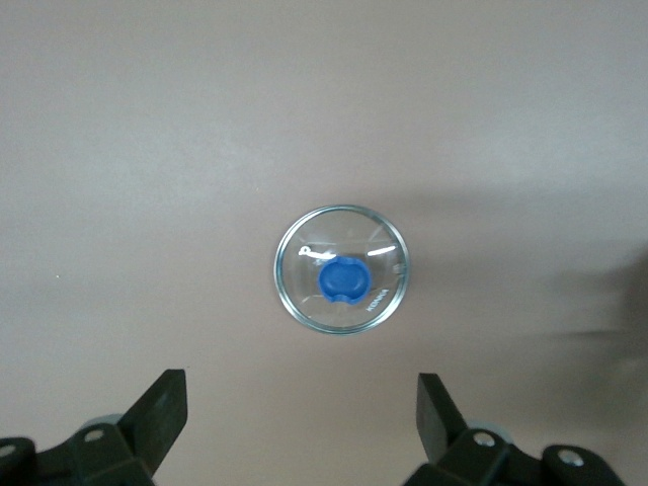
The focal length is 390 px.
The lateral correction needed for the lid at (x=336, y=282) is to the right.
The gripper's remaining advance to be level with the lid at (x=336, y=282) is 11.7 inches.
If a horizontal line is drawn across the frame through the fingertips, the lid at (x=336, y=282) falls above it.
